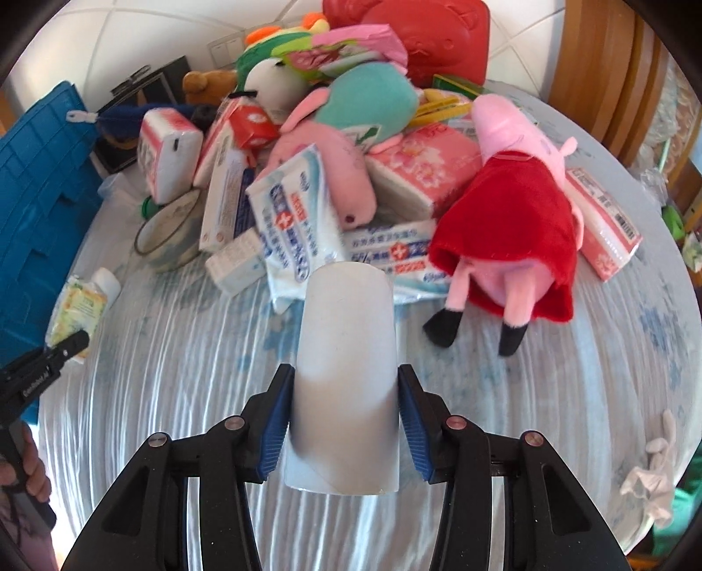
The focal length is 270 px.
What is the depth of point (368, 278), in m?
0.123
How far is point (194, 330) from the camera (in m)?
0.214
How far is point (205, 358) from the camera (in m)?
0.201
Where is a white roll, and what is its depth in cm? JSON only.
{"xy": [342, 442], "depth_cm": 9.2}
